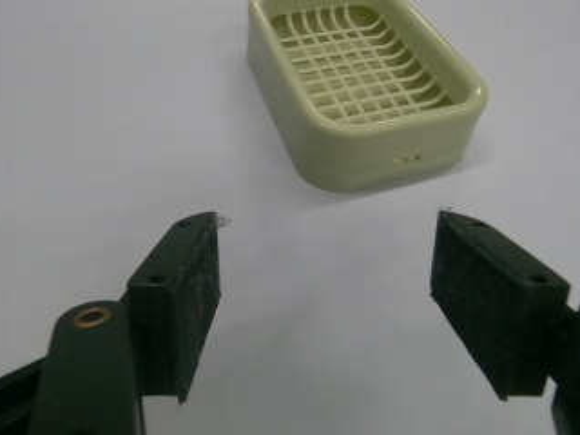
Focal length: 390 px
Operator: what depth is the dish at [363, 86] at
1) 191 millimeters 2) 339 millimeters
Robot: 1
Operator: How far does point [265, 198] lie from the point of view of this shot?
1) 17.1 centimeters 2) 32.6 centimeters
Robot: 1
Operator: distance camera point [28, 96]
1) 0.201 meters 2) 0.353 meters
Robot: 1
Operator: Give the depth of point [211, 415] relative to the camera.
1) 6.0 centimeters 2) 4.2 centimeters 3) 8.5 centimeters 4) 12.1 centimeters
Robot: 4
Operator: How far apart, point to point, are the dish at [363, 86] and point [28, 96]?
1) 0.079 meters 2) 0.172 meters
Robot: 2
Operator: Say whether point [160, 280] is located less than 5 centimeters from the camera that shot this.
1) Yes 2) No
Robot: 2
